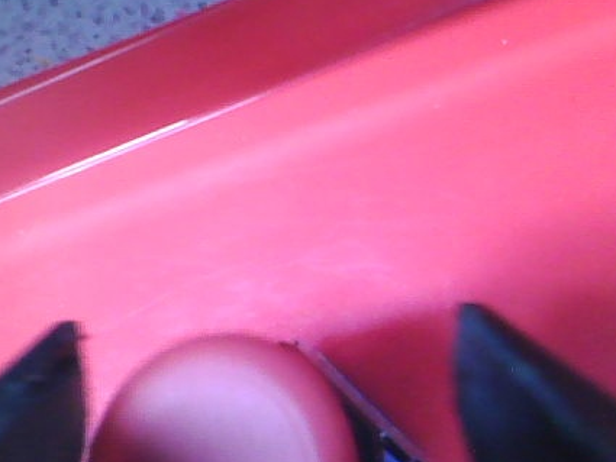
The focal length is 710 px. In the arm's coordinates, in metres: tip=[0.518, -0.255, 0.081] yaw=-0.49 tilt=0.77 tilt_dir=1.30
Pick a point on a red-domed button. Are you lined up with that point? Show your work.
Red-domed button: at (222, 445)
Going straight down, the gripper lands at: (280, 368)
Gap right in the picture ≈ -0.004 m
Gap up in the picture ≈ -0.012 m
Picture right, in the arm's axes = (cos(yaw), sin(yaw)) = (cos(-0.49), sin(-0.49)) = (0.882, -0.471)
Picture up, in the arm's axes = (-sin(yaw), cos(yaw)) = (0.471, 0.882)
Move = gap right × picture right + gap up × picture up = -0.004 × (0.882, -0.471) + (-0.012) × (0.471, 0.882) = (-0.009, -0.009) m
Target = tip + move = (0.518, -0.255) + (-0.009, -0.009) = (0.509, -0.264) m
Distance to move = √((-0.009)² + (-0.009)²) = 0.013 m
Lined up (within 0.02 m)? 0.013 < 0.02, so yes
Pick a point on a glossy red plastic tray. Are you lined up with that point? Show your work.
Glossy red plastic tray: at (310, 132)
Going straight down, the gripper lands at: (280, 368)
Gap right in the picture ≈ -0.001 m
Gap up in the picture ≈ 0.068 m
Picture right, in the arm's axes = (cos(yaw), sin(yaw)) = (cos(-0.49), sin(-0.49)) = (0.882, -0.471)
Picture up, in the arm's axes = (-sin(yaw), cos(yaw)) = (0.471, 0.882)
Move = gap right × picture right + gap up × picture up = -0.001 × (0.882, -0.471) + 0.068 × (0.471, 0.882) = (0.031, 0.060) m
Target = tip + move = (0.518, -0.255) + (0.031, 0.060) = (0.549, -0.195) m
Distance to move = √(0.031² + 0.060²) = 0.068 m
Lined up (within 0.02 m)? 0.068 ≥ 0.02, so no
